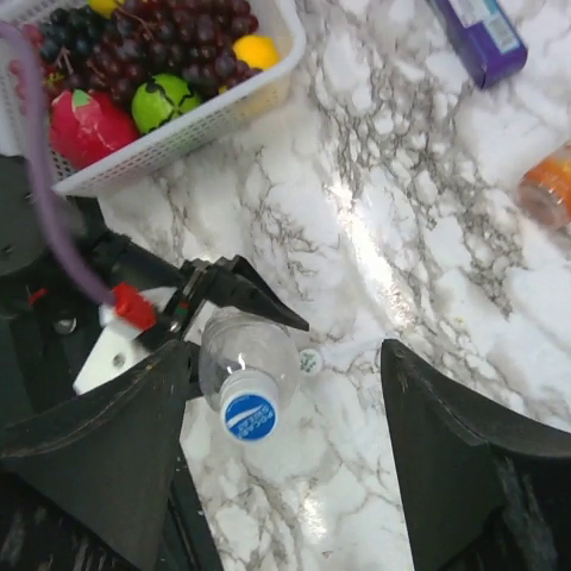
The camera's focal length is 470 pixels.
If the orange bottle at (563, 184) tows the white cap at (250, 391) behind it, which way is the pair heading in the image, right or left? Right.
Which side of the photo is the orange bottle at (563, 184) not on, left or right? Left.
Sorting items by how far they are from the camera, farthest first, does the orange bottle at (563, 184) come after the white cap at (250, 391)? No.
